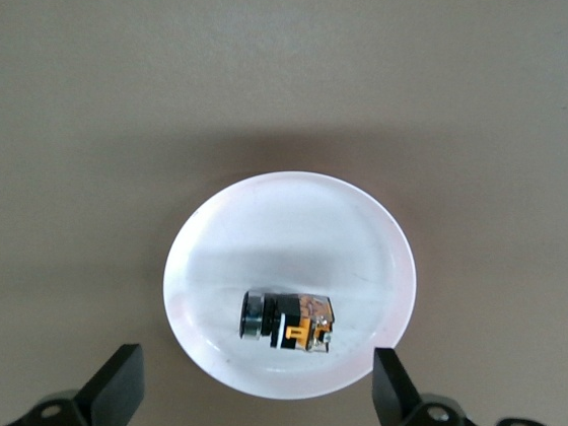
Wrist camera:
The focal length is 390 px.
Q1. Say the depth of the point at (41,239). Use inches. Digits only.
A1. 11.5

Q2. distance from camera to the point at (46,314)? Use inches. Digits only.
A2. 12.1

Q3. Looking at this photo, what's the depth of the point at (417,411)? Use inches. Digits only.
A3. 4.2

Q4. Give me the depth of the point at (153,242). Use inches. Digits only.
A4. 11.6

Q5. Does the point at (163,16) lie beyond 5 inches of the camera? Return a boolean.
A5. true

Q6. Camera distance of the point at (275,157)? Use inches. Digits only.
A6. 11.0

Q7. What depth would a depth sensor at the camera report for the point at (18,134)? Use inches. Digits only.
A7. 10.6

